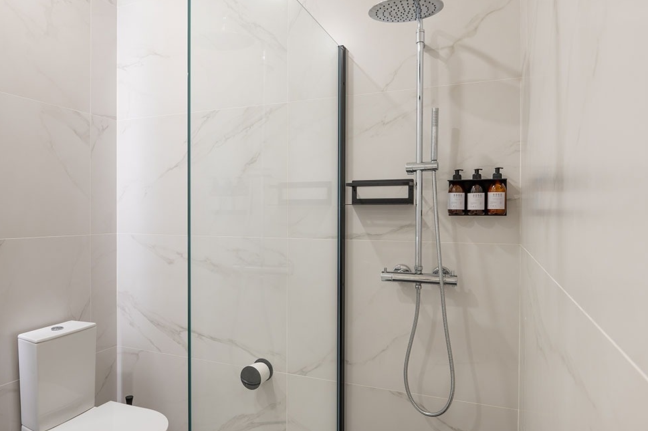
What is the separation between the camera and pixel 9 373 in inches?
68.3

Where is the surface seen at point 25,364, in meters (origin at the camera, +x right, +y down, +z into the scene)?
(-1.24, 0.62, 1.73)

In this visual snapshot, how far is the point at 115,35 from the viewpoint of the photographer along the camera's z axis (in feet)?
7.38

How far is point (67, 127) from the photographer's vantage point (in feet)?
6.51

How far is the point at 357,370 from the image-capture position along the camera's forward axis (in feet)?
5.57

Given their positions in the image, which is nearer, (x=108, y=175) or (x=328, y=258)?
(x=328, y=258)

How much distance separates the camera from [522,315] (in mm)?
1303

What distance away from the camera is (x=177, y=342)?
2128 mm

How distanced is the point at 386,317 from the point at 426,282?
9.7 inches

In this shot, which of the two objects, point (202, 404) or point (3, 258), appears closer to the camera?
point (202, 404)

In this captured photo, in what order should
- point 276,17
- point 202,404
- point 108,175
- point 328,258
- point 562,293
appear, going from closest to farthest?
point 562,293 < point 202,404 < point 276,17 < point 328,258 < point 108,175

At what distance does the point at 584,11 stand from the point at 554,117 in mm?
228

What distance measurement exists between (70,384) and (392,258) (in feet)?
4.89

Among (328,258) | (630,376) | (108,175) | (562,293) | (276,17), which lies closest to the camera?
(630,376)

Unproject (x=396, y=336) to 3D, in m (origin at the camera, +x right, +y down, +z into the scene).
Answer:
(0.27, 0.46, 1.64)

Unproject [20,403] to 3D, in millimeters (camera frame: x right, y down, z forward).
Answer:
(-1295, 802, 1773)

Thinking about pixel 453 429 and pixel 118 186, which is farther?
pixel 118 186

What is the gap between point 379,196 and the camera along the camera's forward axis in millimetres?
1657

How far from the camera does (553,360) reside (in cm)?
56

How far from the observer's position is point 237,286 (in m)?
0.99

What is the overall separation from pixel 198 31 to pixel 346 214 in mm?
967

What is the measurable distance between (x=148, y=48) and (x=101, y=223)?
3.07 ft

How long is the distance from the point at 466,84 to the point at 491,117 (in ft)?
0.48
